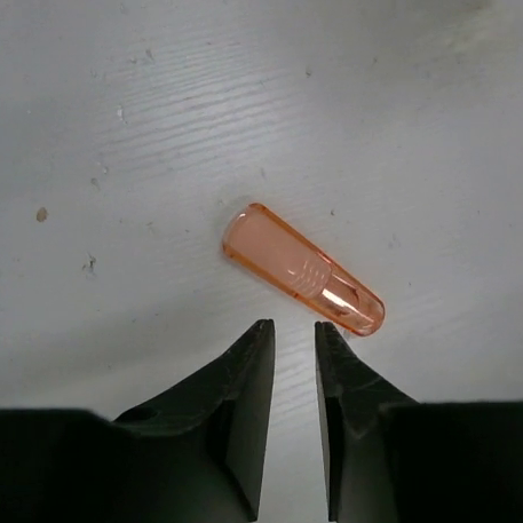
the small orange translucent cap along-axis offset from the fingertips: 5cm
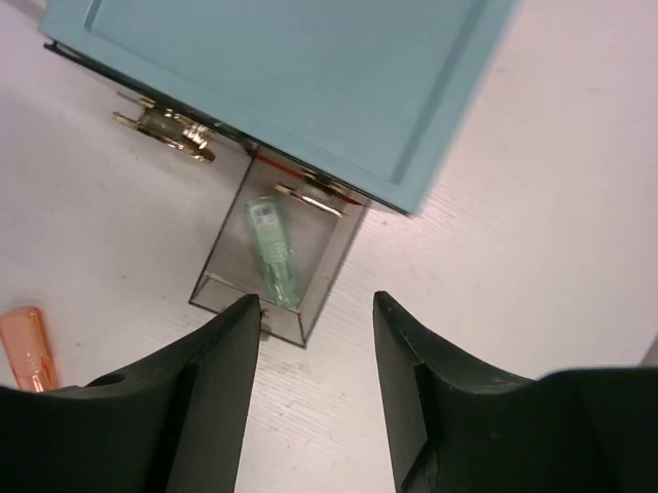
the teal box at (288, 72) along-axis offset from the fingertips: 8cm
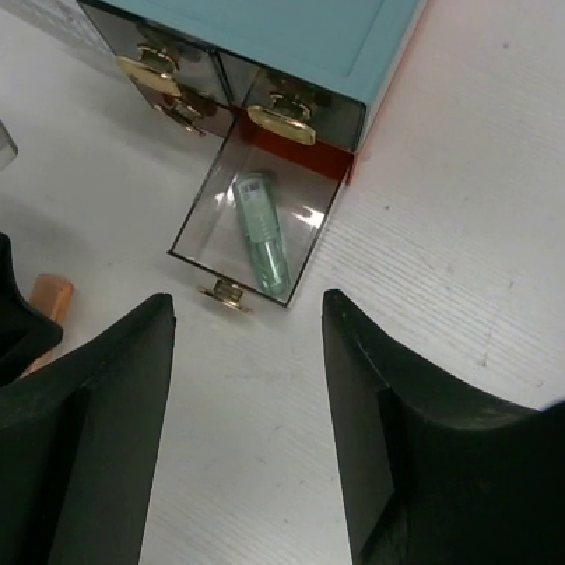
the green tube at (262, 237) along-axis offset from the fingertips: 16cm
